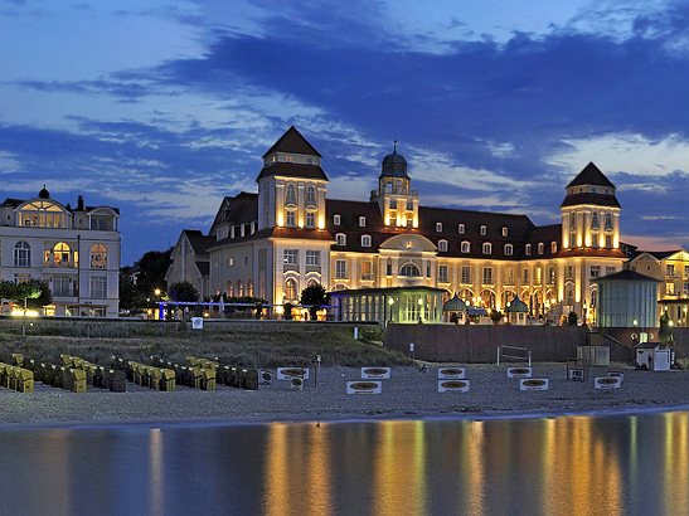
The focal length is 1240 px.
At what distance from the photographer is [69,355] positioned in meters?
54.1

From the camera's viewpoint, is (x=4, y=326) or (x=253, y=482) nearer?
(x=253, y=482)

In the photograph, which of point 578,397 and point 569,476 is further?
point 578,397

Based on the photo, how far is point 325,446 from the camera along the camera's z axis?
27.8m

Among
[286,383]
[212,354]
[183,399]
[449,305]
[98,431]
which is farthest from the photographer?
[449,305]

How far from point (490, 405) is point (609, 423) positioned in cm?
436

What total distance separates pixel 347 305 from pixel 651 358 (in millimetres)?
23403

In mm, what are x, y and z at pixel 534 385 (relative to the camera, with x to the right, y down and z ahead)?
(6913, 4642, 44331)

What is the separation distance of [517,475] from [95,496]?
8.01 metres

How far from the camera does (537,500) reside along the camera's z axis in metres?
21.0

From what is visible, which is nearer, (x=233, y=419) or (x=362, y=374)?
(x=233, y=419)

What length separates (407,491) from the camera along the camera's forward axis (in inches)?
851

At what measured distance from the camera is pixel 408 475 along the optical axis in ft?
77.1

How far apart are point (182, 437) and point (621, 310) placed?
43200 mm

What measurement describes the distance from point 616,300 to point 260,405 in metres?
36.5

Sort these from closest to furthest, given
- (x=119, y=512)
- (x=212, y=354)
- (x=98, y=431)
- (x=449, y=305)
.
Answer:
(x=119, y=512)
(x=98, y=431)
(x=212, y=354)
(x=449, y=305)

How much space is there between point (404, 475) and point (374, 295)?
49558 millimetres

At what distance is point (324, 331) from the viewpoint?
68.0 m

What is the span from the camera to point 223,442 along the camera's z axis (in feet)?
91.8

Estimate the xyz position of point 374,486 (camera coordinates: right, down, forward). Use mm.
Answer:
(563, 4091, 22157)

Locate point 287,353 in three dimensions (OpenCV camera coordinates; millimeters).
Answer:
(-2658, 4603, 60332)

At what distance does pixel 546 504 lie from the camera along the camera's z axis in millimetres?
20646

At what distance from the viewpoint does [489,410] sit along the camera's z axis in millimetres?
36435
